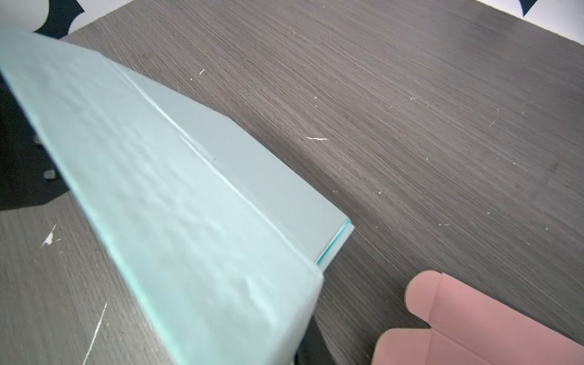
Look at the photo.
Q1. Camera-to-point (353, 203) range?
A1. It's 0.196 metres away.

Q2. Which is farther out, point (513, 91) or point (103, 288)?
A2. Point (513, 91), it's more distant.

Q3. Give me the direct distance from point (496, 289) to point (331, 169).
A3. roughly 0.159 metres

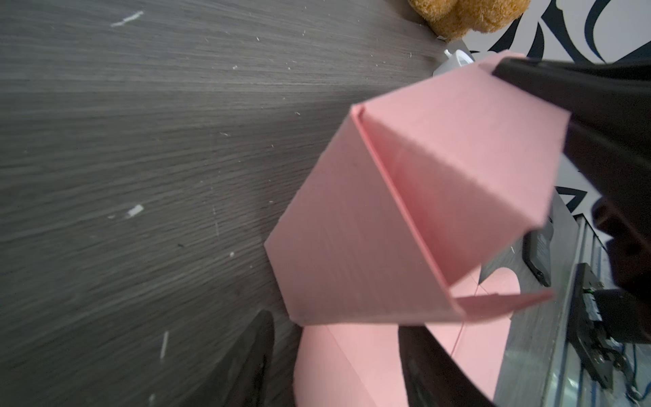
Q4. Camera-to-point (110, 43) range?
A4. It's 0.128 metres away.

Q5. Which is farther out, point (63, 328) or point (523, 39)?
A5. Point (523, 39), it's more distant.

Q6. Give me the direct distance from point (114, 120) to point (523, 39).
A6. roughly 0.763 metres

